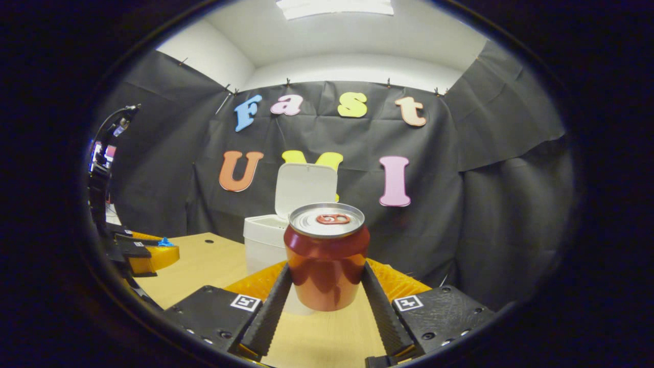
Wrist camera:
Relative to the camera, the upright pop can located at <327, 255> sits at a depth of 92 mm.
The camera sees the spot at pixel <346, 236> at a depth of 98 mm.
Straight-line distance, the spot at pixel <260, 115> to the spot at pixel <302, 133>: 428 mm.
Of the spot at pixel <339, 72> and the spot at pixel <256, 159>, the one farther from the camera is the spot at pixel <339, 72>.
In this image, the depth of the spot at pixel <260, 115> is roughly 1018 mm.
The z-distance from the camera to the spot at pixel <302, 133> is 940 mm.
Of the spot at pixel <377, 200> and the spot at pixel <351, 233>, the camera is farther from the spot at pixel <377, 200>.
